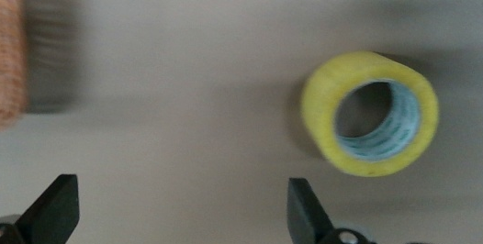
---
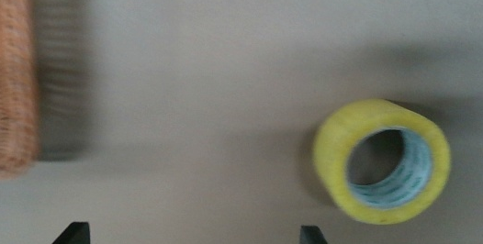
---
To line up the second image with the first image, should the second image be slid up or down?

Up

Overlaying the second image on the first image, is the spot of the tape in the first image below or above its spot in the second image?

Above

